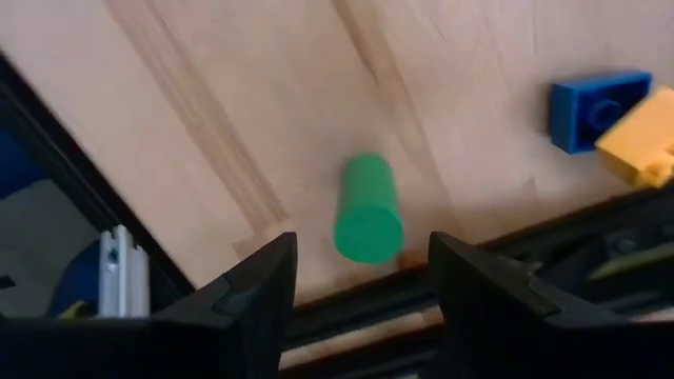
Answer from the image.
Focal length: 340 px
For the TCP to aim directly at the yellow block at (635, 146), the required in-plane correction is 112 mm to the right and 24 mm up.
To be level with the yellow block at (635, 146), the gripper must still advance 41 mm.
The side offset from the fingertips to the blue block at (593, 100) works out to 105 mm to the right.
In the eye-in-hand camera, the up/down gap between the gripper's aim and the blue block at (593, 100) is 40 mm up.
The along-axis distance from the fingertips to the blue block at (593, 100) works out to 62 mm.
